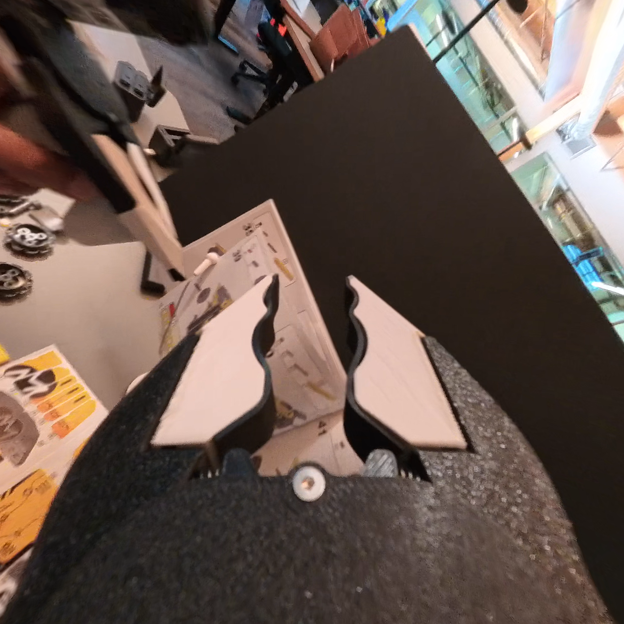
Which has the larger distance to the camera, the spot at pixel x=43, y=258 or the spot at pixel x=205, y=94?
The spot at pixel x=205, y=94

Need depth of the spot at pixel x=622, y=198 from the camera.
13.8 ft

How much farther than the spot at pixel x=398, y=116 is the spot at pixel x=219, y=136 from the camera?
5.7 ft

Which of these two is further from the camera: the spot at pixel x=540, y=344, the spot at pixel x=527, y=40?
The spot at pixel x=527, y=40

